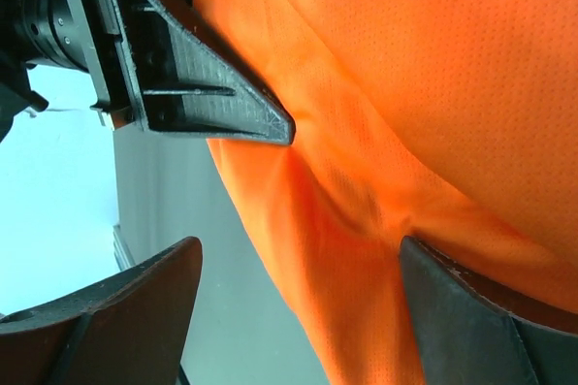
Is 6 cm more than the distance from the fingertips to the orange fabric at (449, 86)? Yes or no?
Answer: no
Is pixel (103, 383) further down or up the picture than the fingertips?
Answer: down
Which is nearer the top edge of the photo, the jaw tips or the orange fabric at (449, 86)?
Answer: the orange fabric at (449, 86)
